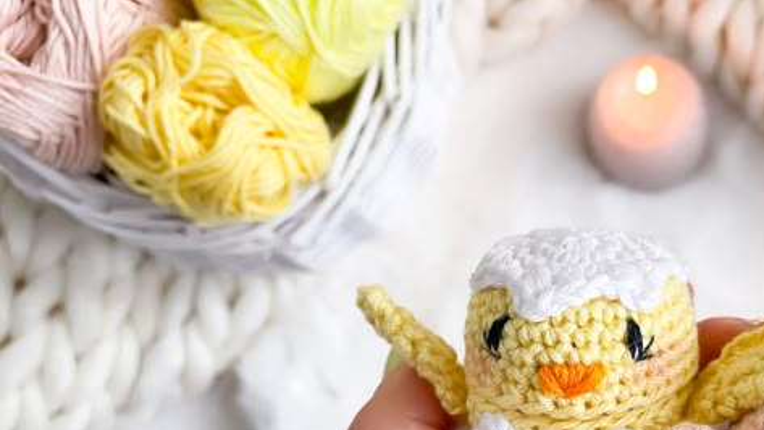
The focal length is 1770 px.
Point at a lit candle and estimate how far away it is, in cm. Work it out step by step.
Location: (648, 122)
Edge pixels: (645, 188), (651, 55)
Span in pixels = √((651 − 645)² + (188 − 55)²) = 133 px
Actual span ≈ 4.0 cm
Distance from the camera = focal length × actual span ÷ span in pixels = 1770 × 4.0 ÷ 133 = 53.2 cm
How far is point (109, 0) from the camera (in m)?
0.465
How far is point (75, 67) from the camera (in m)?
0.464
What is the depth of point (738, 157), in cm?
55.3
